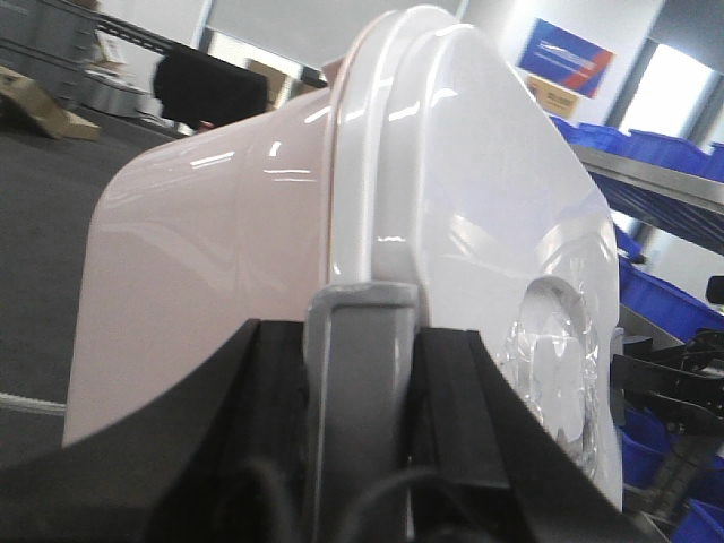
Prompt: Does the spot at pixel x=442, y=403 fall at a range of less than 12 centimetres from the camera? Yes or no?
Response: Yes.

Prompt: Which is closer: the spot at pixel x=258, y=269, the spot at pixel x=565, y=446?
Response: The spot at pixel x=258, y=269.

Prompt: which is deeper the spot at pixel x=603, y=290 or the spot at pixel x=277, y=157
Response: The spot at pixel x=603, y=290.

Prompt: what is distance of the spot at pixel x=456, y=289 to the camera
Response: About 14.7 centimetres.

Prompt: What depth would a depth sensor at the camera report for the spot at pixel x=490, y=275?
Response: About 16.5 centimetres.

